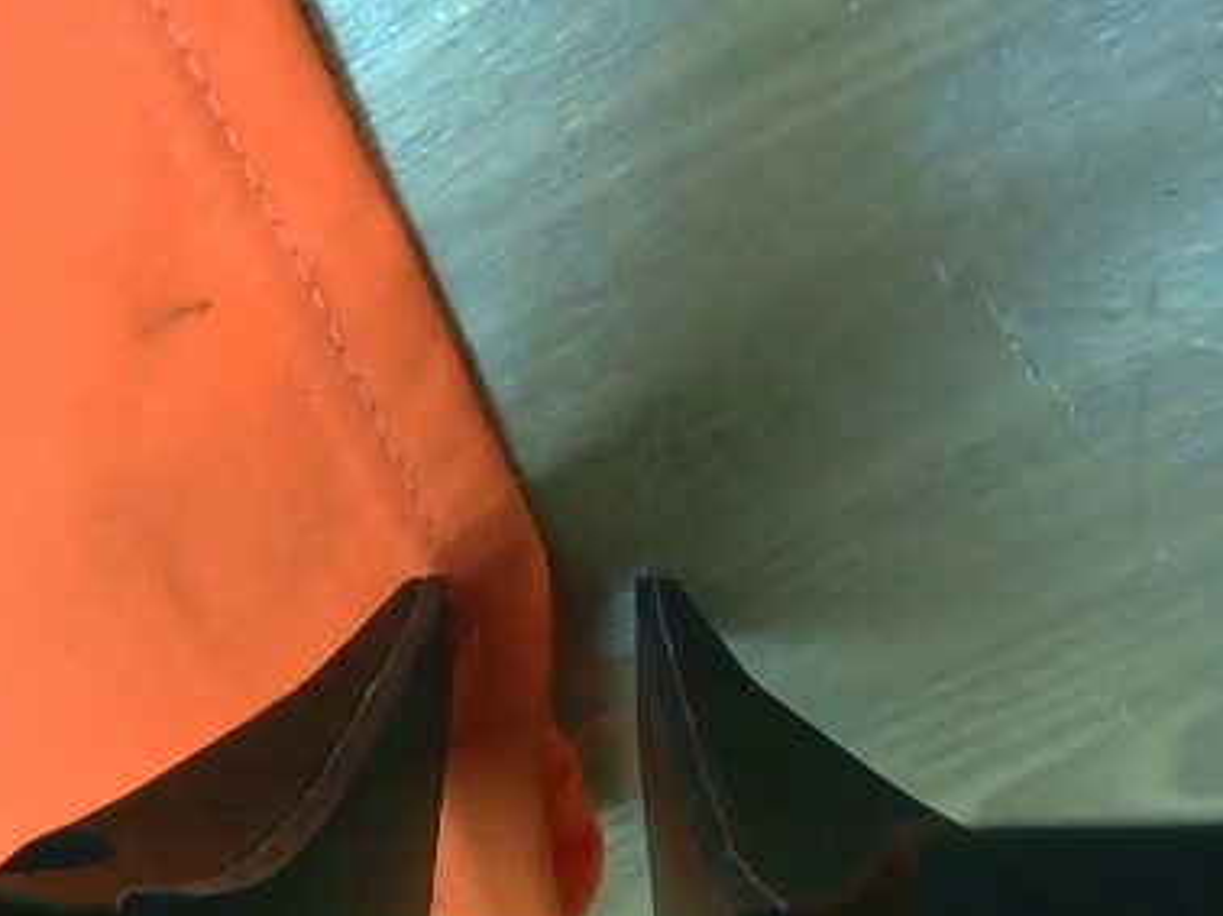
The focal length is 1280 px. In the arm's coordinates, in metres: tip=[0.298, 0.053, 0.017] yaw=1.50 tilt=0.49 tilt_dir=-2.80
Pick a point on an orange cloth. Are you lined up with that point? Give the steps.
Orange cloth: pixel (11, 396)
Spot straight below the gripper: (546, 597)
Gap right in the picture ≈ -0.067 m
Gap up in the picture ≈ 0.022 m
Picture right, in the arm's axes = (cos(yaw), sin(yaw)) = (cos(1.50), sin(1.50)) = (0.071, 0.997)
Picture up, in the arm's axes = (-sin(yaw), cos(yaw)) = (-0.997, 0.071)
Move = gap right * picture right + gap up * picture up = -0.067 * (0.071, 0.997) + 0.022 * (-0.997, 0.071) = (-0.027, -0.065) m
New position = tip + move = (0.298, 0.053) + (-0.027, -0.065) = (0.271, -0.012) m
Length of the move = sqrt((-0.027)^2 + (-0.065)^2) = 0.070 m
Lined up (within 0.02 m)? 0.070 >= 0.02, so no
